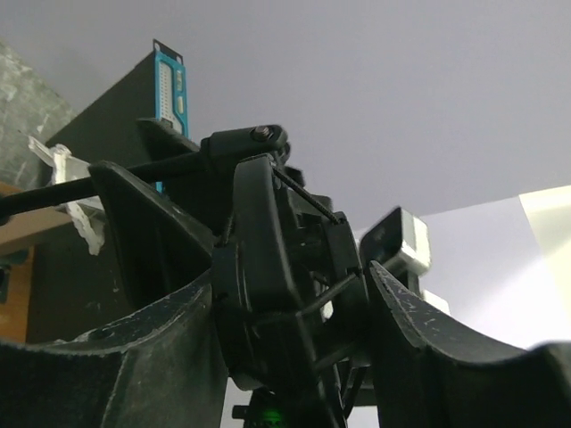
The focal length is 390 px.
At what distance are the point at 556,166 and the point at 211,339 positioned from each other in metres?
1.067

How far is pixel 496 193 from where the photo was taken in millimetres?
981

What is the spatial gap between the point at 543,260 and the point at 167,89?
3.098 feet

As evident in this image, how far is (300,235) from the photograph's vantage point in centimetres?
13.0

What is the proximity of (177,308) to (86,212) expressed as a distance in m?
0.298

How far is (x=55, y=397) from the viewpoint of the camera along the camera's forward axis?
0.051 m

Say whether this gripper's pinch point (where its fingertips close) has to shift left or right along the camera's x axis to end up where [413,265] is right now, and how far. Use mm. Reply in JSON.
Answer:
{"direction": "right", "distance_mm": 66}

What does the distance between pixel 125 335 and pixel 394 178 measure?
90.9 centimetres

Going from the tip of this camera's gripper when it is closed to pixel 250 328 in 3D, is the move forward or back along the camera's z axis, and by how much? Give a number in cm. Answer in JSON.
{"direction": "back", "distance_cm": 3.3}

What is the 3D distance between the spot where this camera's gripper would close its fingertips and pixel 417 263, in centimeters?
9.5

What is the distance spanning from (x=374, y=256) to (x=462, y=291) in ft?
2.674

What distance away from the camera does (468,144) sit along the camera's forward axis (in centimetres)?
83.4

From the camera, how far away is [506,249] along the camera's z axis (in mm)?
951

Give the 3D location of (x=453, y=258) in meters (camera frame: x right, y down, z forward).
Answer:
(0.444, 0.116, 0.979)

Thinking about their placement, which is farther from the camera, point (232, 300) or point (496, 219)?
point (496, 219)

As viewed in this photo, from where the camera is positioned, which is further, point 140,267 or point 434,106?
point 434,106

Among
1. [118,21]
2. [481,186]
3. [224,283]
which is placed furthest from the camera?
[481,186]

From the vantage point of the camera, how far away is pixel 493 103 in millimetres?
742

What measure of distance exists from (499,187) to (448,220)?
156 millimetres

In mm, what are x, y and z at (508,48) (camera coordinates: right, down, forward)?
(393, -292, 644)

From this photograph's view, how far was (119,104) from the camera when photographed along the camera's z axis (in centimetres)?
50.3

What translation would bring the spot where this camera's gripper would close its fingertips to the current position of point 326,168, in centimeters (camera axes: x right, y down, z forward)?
(9.1, -12.3, 74.5)

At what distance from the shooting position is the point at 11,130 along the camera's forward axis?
602 mm

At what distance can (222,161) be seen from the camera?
0.204m

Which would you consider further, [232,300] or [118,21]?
[118,21]

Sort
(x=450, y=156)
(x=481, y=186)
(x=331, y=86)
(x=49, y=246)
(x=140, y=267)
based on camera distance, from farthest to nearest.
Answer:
1. (x=481, y=186)
2. (x=450, y=156)
3. (x=331, y=86)
4. (x=49, y=246)
5. (x=140, y=267)

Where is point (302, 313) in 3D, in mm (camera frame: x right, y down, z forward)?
(5, 30, 115)
